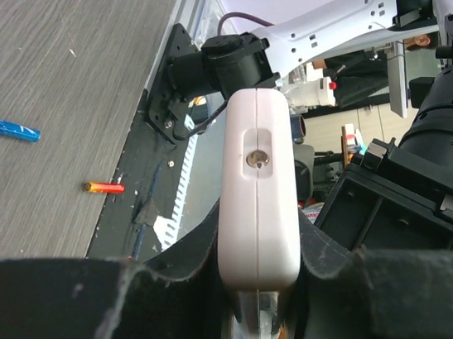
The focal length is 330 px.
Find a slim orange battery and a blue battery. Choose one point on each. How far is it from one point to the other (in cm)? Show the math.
Slim orange battery: at (91, 187), depth ≈ 31.1 cm
Blue battery: at (10, 129), depth ≈ 24.9 cm
Offset across the image ≈ 5.8 cm
Depth offset = 31.1 - 24.9 = 6.2 cm
Straight-line distance = sqrt(offset across the image^2 + depth offset^2) = sqrt(5.8^2 + 6.2^2) = 8.5 cm
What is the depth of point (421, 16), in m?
0.450
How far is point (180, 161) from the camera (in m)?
0.472
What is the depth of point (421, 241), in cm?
16.6
